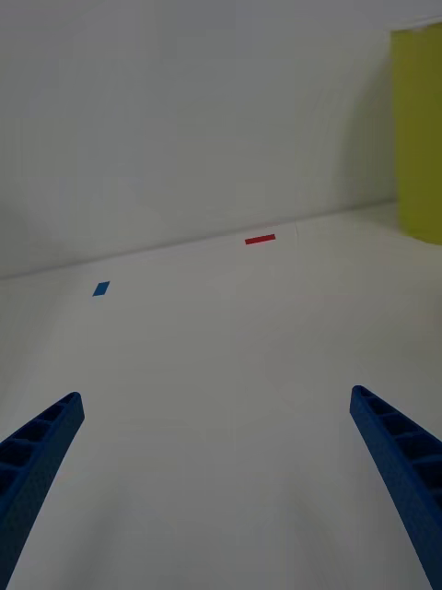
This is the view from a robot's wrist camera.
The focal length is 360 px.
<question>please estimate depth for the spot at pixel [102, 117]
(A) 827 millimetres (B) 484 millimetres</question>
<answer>B</answer>
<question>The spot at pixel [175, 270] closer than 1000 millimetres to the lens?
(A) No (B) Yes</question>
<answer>B</answer>
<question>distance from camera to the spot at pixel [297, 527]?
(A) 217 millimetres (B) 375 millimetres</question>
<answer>A</answer>
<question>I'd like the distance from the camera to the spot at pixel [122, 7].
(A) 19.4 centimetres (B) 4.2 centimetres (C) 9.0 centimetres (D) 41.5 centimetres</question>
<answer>D</answer>
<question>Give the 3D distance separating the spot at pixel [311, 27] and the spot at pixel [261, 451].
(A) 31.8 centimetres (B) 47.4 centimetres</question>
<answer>B</answer>
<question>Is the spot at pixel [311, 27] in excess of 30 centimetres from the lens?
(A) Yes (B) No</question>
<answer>A</answer>
